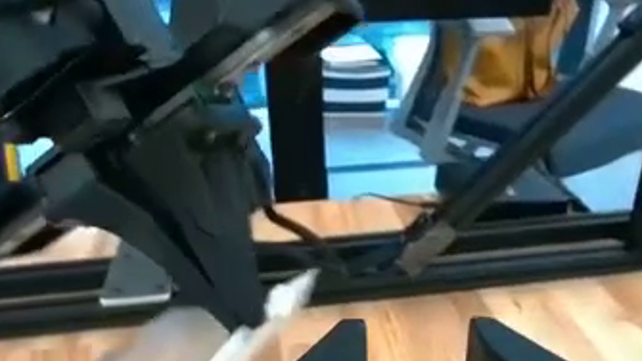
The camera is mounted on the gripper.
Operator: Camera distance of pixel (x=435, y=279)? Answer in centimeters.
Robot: The depth is 48.6 centimeters.
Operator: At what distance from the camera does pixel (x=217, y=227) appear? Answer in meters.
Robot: Depth: 0.215 meters.
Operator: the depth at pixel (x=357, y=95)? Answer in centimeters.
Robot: Pixel (x=357, y=95) sits about 284.9 centimeters away.
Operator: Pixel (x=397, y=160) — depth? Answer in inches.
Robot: Approximately 98.7 inches.
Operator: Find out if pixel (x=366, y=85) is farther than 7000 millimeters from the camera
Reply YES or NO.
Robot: NO.
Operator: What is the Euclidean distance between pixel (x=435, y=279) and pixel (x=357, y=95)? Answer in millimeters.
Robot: 2408 millimeters or so.
